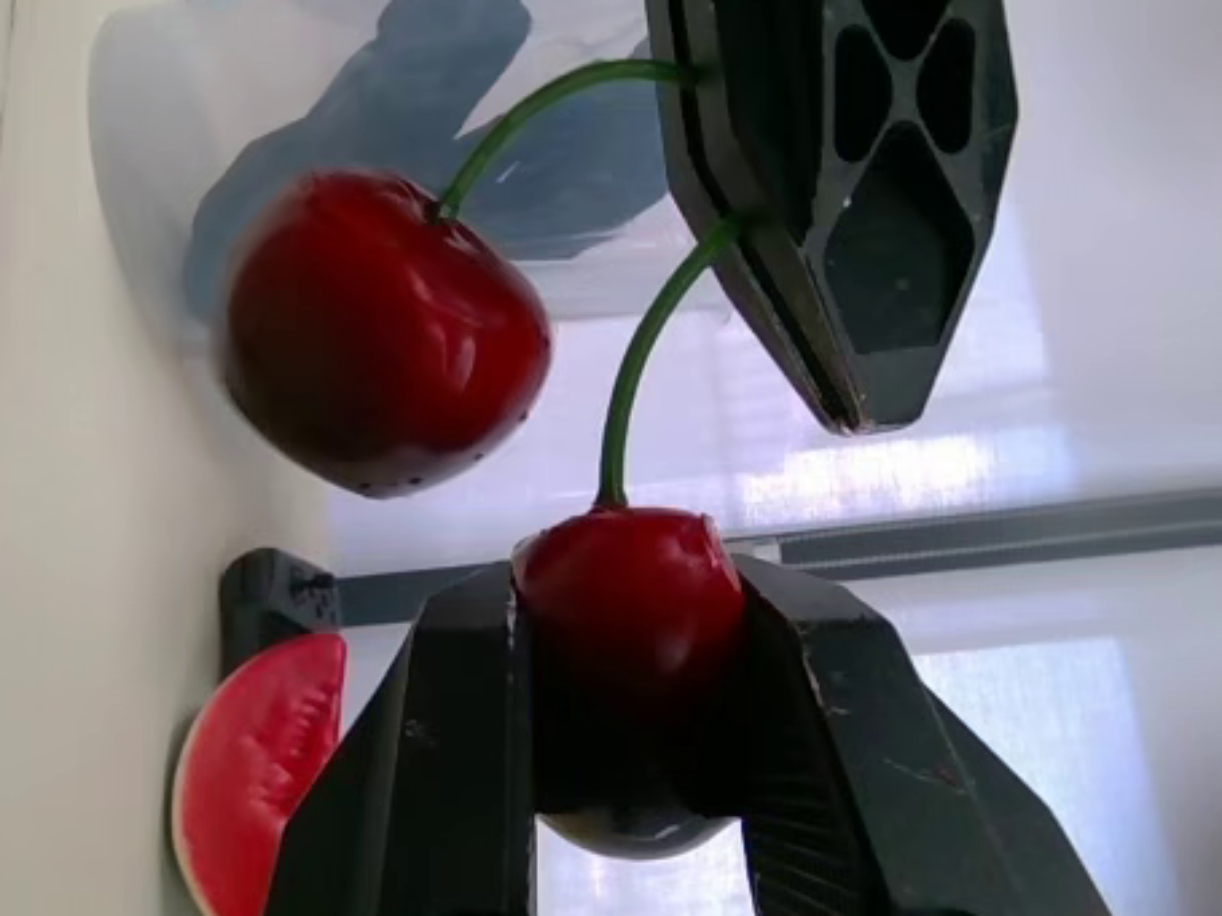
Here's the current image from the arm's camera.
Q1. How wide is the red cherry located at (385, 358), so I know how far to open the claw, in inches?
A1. 1.2 inches

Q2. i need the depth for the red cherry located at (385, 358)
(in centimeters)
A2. 9.4 centimeters

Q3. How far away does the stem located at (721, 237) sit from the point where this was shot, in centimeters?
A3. 9.9 centimeters

